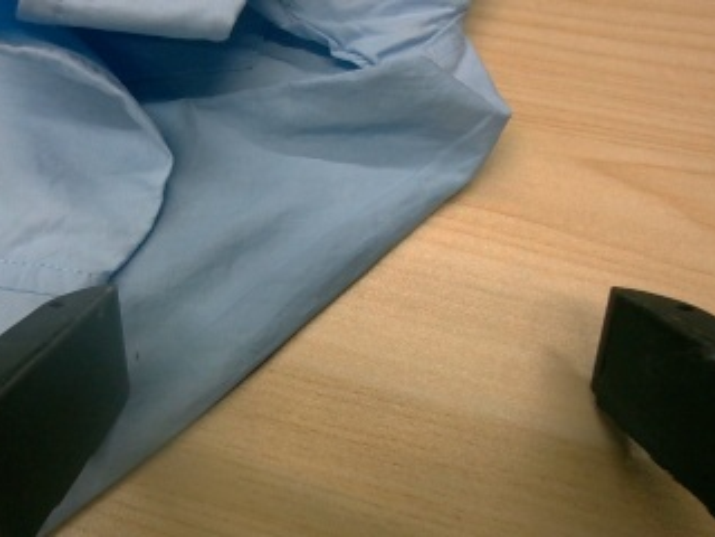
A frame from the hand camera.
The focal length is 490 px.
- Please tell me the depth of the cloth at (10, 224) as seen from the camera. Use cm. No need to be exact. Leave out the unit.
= 15
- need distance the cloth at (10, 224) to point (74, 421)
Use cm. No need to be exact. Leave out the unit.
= 10
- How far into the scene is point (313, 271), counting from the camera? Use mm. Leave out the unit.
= 138
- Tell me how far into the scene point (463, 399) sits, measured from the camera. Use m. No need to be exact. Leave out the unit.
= 0.14
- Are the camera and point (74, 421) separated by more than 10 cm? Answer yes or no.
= No
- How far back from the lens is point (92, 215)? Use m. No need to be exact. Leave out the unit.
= 0.15
